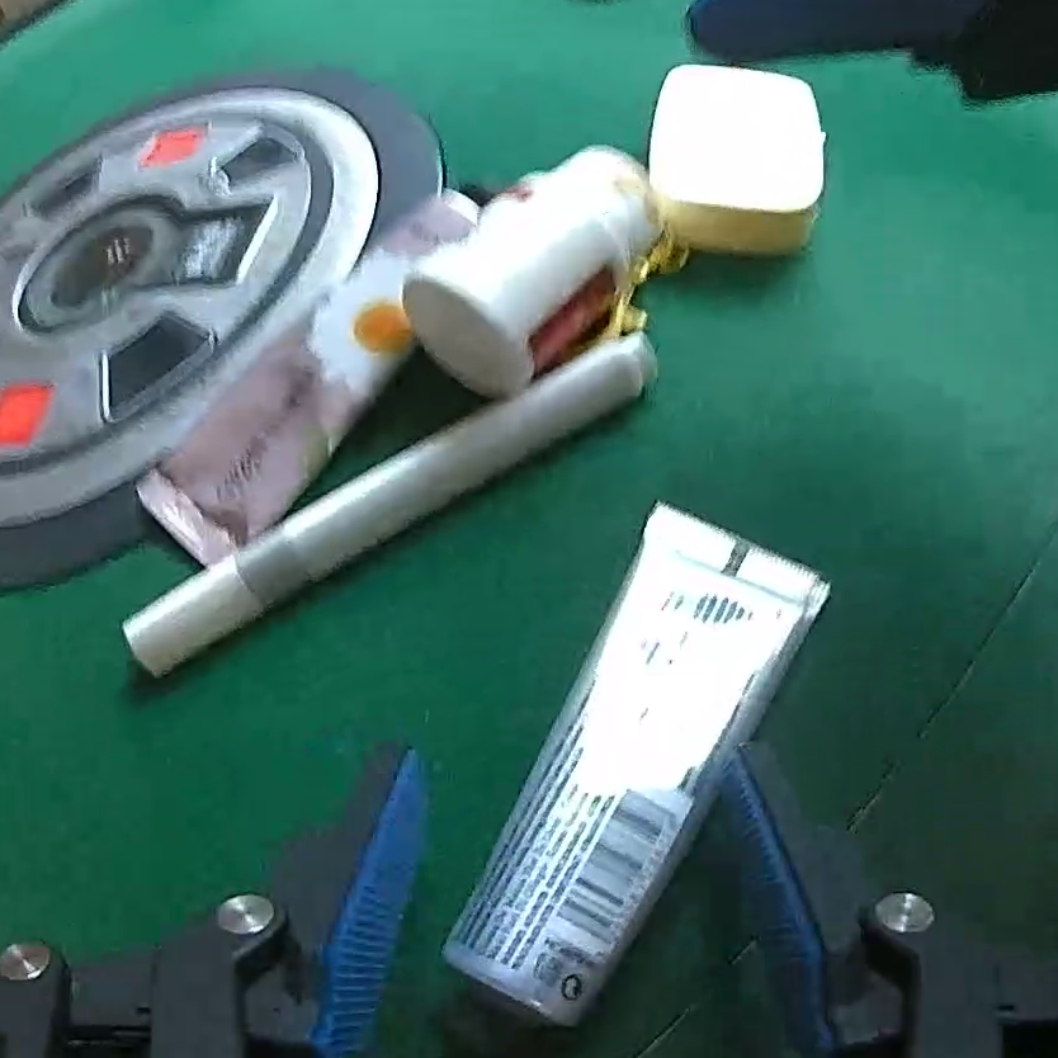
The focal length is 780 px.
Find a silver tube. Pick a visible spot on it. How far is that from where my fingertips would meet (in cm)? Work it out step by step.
Where the fingertips would meet: pixel (573, 763), depth ≈ 13.1 cm
Silver tube: pixel (637, 765), depth ≈ 12.1 cm
Ahead = object depth - fingertip depth = 12.1 - 13.1 = -1.0 cm
Right of the fingertips ≈ 1.0 cm
Down from the fingertips ≈ -0.2 cm
Distance = √(ahead² + right² + down²) = √((-1.0)² + 1.0² + (-0.2)²) = 1.4 cm
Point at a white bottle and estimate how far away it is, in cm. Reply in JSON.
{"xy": [527, 270], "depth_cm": 14.2}
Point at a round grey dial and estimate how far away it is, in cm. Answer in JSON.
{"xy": [135, 301], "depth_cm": 19.6}
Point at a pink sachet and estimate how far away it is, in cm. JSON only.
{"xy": [313, 415], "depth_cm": 16.1}
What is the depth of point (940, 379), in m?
0.171
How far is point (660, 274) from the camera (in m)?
0.188
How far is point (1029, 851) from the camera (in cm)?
12.3
